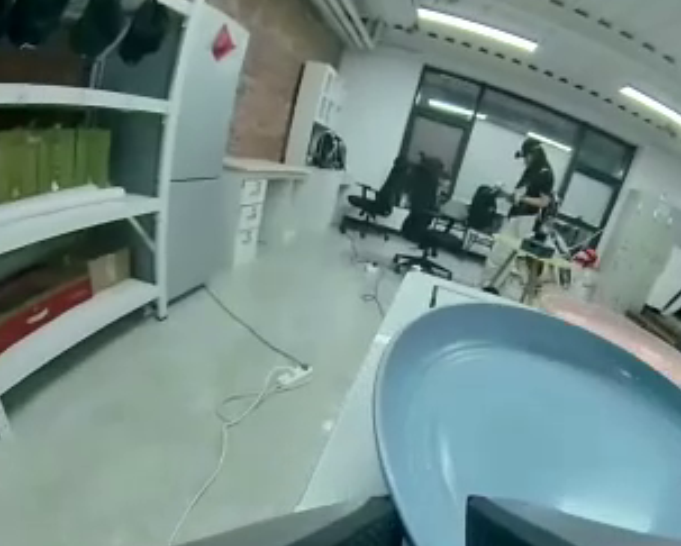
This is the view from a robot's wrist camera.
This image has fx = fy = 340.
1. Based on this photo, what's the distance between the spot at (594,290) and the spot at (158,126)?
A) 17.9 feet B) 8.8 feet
A) 17.9 feet
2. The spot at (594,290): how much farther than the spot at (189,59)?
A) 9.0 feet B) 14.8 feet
A) 9.0 feet
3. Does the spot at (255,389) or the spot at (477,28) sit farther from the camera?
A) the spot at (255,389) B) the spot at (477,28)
B) the spot at (477,28)
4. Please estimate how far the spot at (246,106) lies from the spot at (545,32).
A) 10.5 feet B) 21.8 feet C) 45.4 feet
A) 10.5 feet
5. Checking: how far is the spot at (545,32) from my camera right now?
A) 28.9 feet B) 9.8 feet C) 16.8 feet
B) 9.8 feet
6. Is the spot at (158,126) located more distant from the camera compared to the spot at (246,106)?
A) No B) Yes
A) No
